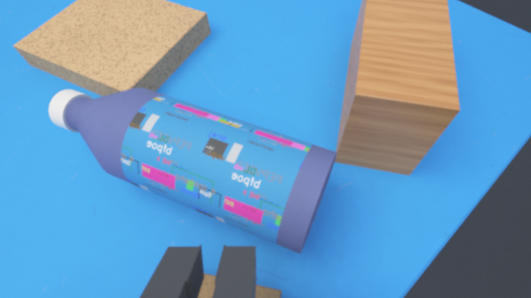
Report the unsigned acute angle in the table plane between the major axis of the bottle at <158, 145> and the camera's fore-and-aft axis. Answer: 63°
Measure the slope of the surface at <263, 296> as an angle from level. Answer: 0°
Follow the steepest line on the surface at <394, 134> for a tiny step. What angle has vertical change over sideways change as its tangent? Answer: 90°
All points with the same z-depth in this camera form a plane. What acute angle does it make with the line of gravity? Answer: 56°
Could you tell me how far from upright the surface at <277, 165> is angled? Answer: 85°
